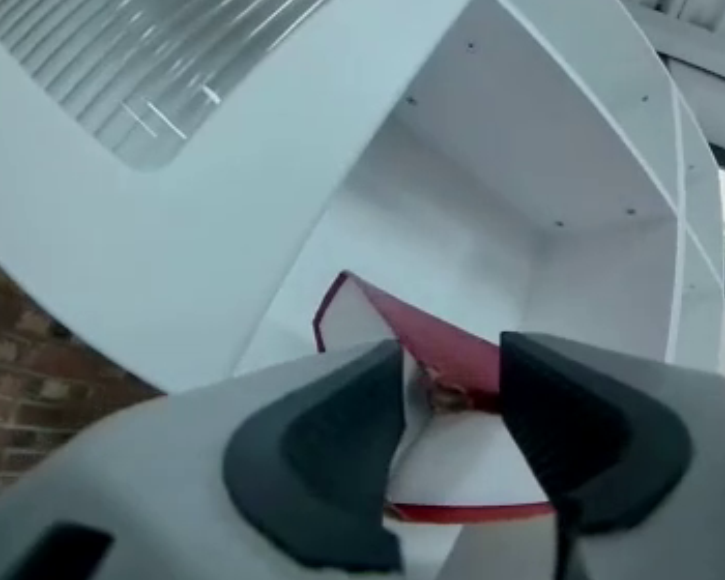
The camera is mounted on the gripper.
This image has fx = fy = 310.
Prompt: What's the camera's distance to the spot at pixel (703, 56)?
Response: Looks like 54.7 cm.

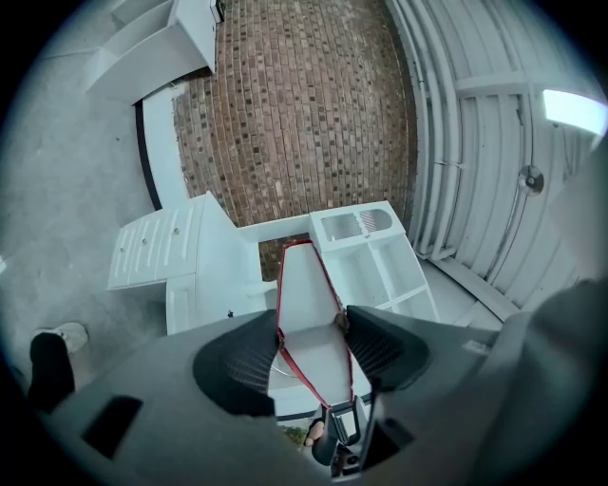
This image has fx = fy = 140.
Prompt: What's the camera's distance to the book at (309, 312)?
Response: Looks like 9.4 cm.

